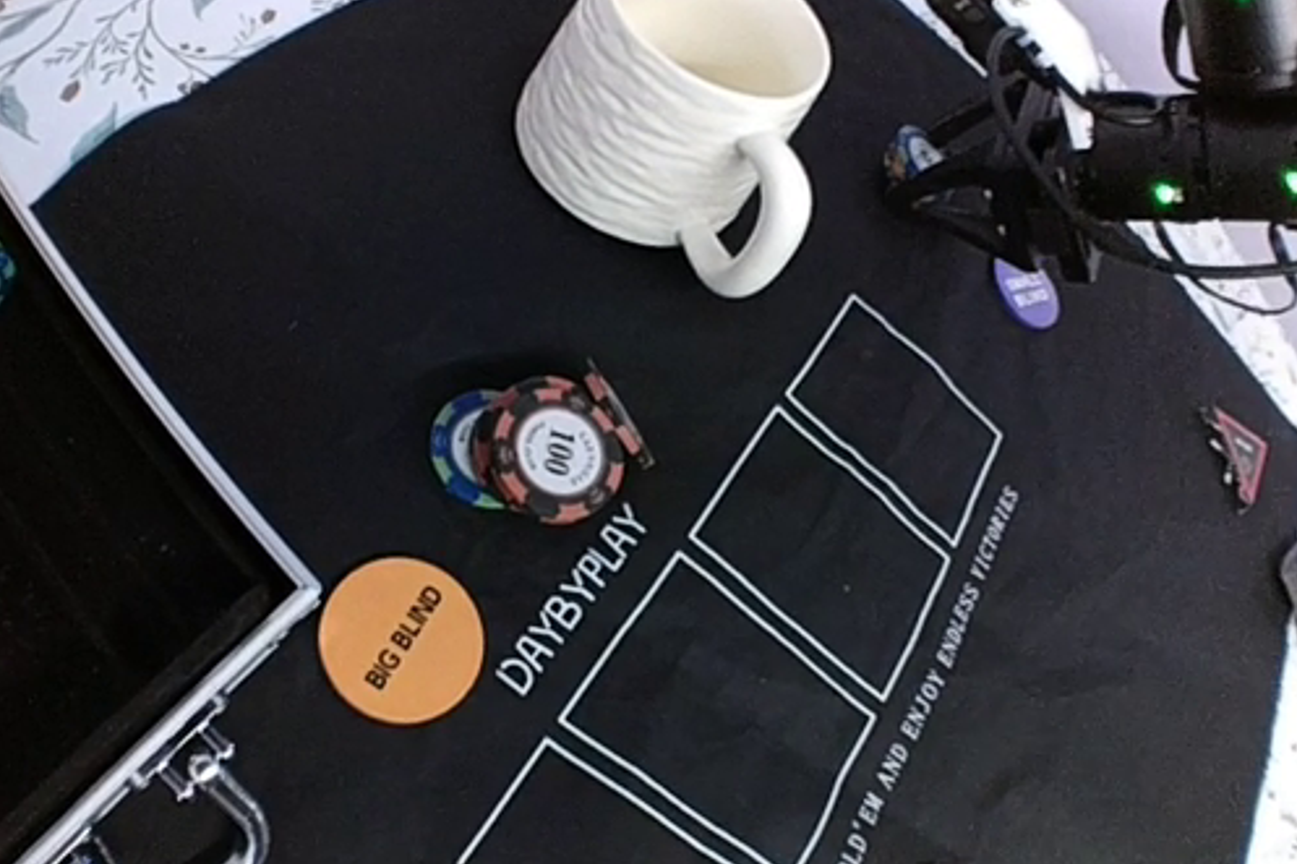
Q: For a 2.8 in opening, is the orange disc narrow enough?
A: yes
